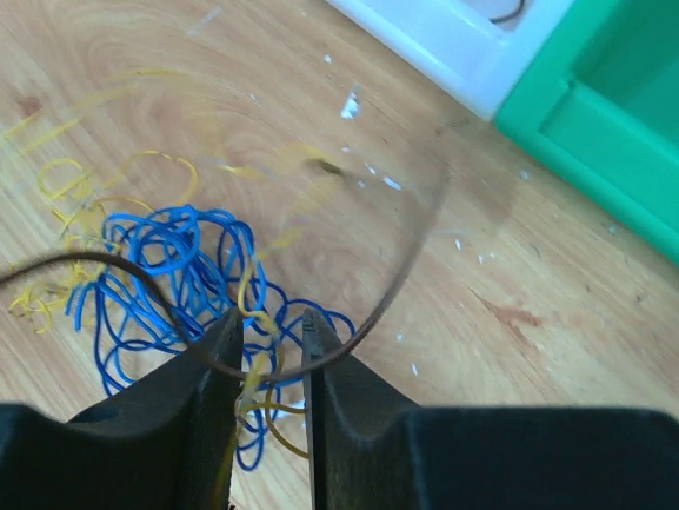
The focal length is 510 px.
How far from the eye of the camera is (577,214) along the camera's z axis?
0.213 metres

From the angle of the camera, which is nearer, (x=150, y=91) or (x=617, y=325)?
(x=617, y=325)

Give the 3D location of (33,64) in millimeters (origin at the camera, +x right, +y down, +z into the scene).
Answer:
(-170, -106, 265)

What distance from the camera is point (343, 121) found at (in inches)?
9.22

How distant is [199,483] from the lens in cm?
7.6

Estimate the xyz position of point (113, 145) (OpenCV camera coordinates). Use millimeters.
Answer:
(-115, -56, 247)

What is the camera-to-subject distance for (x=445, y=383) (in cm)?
20.5

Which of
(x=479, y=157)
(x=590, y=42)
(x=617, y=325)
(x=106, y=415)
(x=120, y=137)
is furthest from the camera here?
(x=120, y=137)

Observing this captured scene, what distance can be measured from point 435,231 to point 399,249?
17mm

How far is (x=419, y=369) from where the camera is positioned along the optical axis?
0.207 m

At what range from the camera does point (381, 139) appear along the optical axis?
0.755ft

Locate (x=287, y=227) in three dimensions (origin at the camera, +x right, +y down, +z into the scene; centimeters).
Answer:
(-2.4, -1.2, 22.7)

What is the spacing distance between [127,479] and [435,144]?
20.2cm

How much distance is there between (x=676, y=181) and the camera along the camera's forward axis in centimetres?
16.9

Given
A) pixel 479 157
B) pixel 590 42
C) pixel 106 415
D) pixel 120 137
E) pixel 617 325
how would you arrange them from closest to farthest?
pixel 106 415 < pixel 590 42 < pixel 617 325 < pixel 479 157 < pixel 120 137

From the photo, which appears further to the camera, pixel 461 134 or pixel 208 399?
pixel 461 134

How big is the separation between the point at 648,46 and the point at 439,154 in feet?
0.311

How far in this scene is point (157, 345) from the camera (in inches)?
8.40

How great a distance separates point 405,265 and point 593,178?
0.249 feet

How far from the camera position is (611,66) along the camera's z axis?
220mm

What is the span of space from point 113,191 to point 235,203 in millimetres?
65

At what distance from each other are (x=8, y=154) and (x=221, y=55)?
12.7 centimetres

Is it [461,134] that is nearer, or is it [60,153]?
[461,134]
